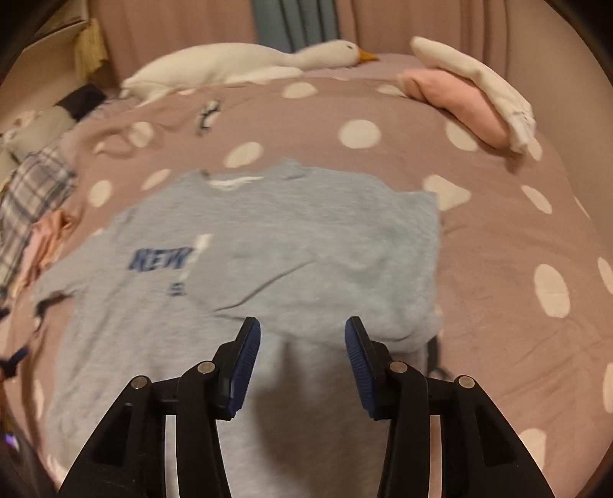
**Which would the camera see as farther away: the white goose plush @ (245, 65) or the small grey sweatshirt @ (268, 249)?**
The white goose plush.

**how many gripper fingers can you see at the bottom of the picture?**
there are two gripper fingers.

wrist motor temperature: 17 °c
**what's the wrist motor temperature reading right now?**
17 °c

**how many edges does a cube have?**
a cube has twelve edges.

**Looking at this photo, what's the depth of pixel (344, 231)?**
Approx. 21.3 cm.

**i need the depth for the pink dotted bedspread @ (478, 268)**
Approx. 17.8 cm.

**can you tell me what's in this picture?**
a black gripper is over a partly folded grey top with dark blue lettering, on a pinkish bed cover with pale spots, with a white goose plush lying at the back.

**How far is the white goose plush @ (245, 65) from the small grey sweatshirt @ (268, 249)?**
Approx. 59.1 cm.

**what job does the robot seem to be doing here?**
folding a piece of clothing

